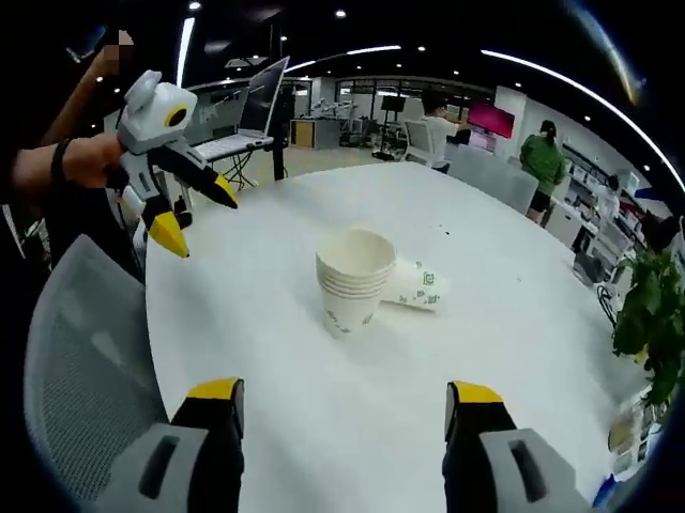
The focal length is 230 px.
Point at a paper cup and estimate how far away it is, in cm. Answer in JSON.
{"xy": [414, 285], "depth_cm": 27.2}
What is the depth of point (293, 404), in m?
0.20
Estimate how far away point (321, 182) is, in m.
0.67
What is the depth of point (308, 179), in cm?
69.4
